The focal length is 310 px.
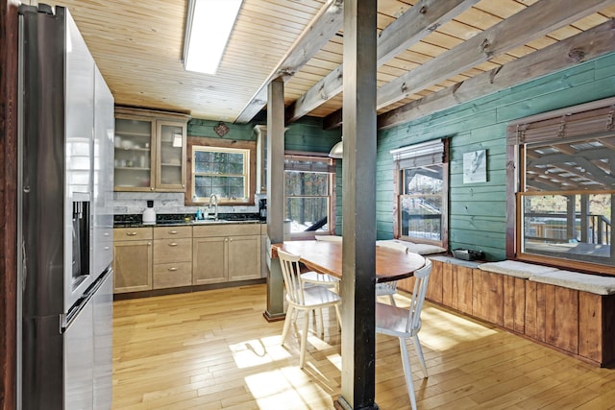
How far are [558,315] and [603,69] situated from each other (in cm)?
223

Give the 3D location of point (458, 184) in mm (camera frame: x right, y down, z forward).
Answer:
(2029, -271, 4105)

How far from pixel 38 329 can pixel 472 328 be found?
3355 millimetres

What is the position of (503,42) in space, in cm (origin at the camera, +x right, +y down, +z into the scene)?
(154, -128, 242)

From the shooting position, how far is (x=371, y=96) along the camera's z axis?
1.78m

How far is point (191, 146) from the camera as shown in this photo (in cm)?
477

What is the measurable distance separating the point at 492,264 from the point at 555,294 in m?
0.62

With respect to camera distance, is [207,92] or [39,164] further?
[207,92]

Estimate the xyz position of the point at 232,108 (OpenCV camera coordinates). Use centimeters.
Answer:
(-104, -134, 424)

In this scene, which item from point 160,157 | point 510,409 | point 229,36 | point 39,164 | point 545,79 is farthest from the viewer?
point 160,157

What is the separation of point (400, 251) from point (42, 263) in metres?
2.60

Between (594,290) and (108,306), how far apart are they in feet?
11.1

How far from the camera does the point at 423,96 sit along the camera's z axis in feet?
14.3

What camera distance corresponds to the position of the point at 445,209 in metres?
4.26

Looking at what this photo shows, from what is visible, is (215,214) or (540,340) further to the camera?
(215,214)

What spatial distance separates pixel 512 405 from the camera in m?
1.90

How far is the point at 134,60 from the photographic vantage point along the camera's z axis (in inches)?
113

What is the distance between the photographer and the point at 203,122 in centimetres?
484

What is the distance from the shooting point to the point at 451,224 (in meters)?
4.20

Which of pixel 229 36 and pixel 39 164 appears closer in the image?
pixel 39 164

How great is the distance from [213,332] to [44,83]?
8.40 feet

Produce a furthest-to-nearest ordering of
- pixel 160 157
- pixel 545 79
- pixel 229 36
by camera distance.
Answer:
pixel 160 157 > pixel 545 79 > pixel 229 36

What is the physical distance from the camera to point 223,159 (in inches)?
197
